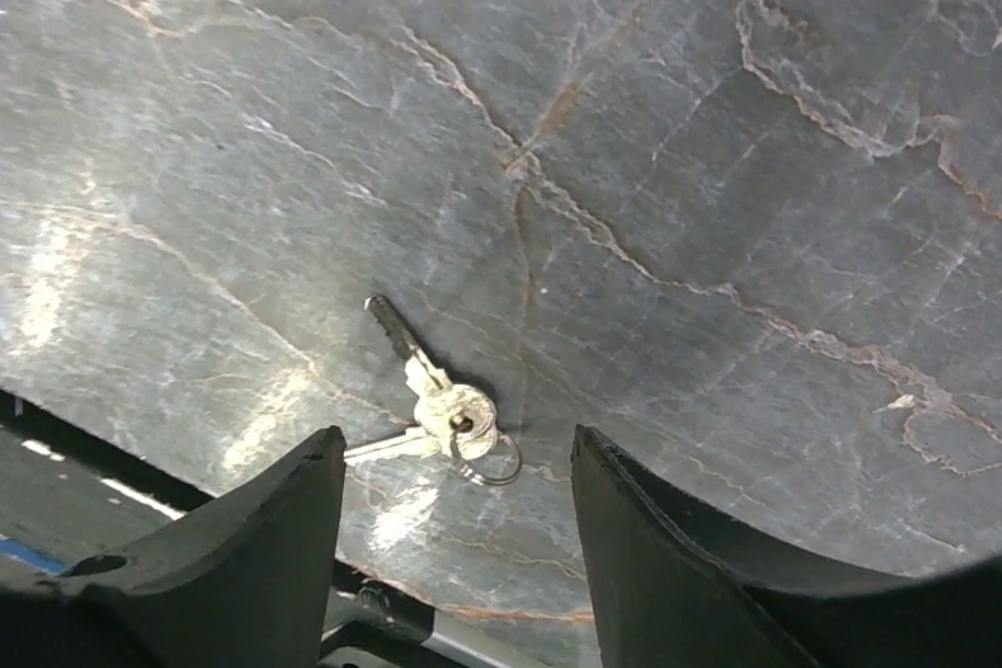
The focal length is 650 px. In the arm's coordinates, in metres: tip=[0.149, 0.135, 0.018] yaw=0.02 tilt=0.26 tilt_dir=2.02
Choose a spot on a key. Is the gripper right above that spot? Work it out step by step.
Key: pixel (427, 380)
Spot straight below the gripper: (463, 407)
Gap right in the image ≈ -0.009 m
Gap up in the image ≈ 0.007 m
Image right, in the arm's axes = (cos(yaw), sin(yaw)) = (cos(0.02), sin(0.02)) = (1.000, 0.020)
Image up, in the arm's axes = (-sin(yaw), cos(yaw)) = (-0.020, 1.000)
Move = gap right × image right + gap up × image up = -0.009 × (1.000, 0.020) + 0.007 × (-0.020, 1.000) = (-0.009, 0.007) m
Goal = tip + move = (0.149, 0.135) + (-0.009, 0.007) = (0.140, 0.142) m
Distance to move = √((-0.009)² + 0.007²) = 0.011 m
Lined up (within 0.02 m)? 0.011 < 0.02, so yes
